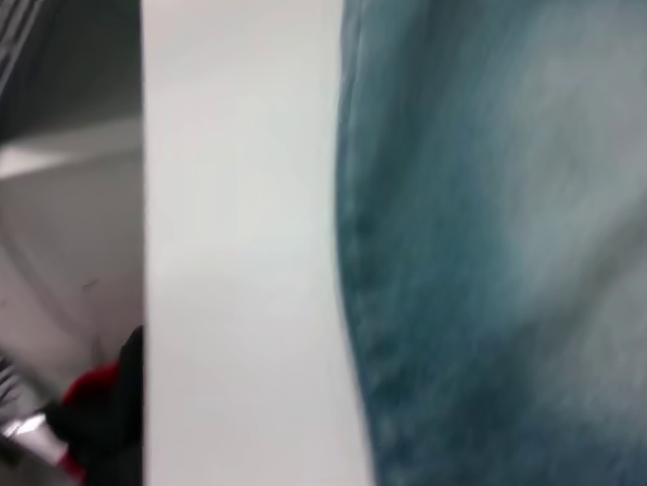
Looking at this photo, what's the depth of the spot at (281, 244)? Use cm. 30.2
